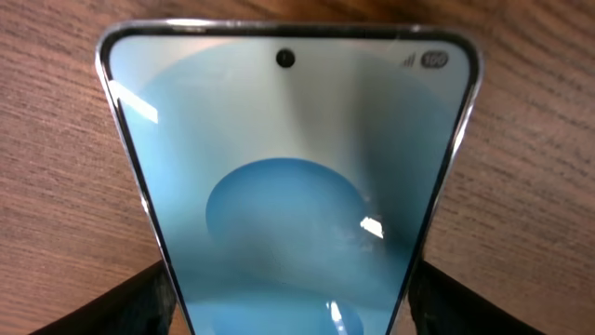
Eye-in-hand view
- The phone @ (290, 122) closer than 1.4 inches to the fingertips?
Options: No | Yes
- No
